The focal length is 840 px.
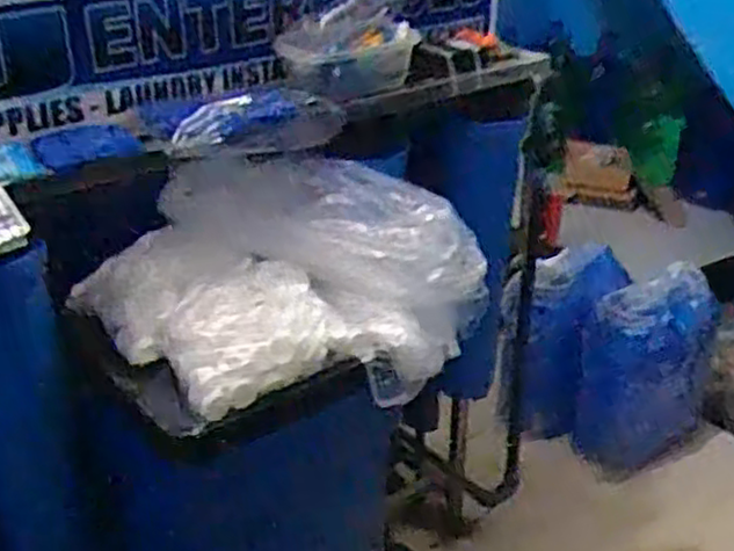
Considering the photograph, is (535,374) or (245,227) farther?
(535,374)

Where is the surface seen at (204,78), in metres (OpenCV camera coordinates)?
(-0.200, -0.243, 1.028)

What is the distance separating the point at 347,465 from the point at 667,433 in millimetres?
1177

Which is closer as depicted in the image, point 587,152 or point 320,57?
point 320,57

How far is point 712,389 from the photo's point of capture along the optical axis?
213.7 cm

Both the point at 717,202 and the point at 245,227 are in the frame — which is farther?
the point at 717,202

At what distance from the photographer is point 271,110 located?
0.931m

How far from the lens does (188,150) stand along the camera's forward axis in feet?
3.015

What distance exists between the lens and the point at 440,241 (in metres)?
1.053

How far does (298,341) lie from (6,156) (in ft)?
1.197

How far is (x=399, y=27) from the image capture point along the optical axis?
107.4 centimetres

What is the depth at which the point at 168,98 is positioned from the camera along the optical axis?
3.339ft

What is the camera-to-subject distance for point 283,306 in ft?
3.102

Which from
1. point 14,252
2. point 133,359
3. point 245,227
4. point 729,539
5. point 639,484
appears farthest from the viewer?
point 639,484

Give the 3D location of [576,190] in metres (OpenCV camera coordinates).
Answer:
(0.702, -0.283, 2.796)

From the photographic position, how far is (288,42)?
1037 millimetres

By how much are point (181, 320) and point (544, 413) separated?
1.254m

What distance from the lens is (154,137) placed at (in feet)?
3.004

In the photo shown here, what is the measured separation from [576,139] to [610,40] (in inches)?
15.48

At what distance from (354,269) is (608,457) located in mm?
1166

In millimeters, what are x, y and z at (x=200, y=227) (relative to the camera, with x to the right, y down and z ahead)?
(-208, -59, 1037)

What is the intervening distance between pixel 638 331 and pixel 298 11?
1065mm

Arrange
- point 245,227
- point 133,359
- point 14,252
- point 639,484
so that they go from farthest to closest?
point 639,484, point 245,227, point 133,359, point 14,252
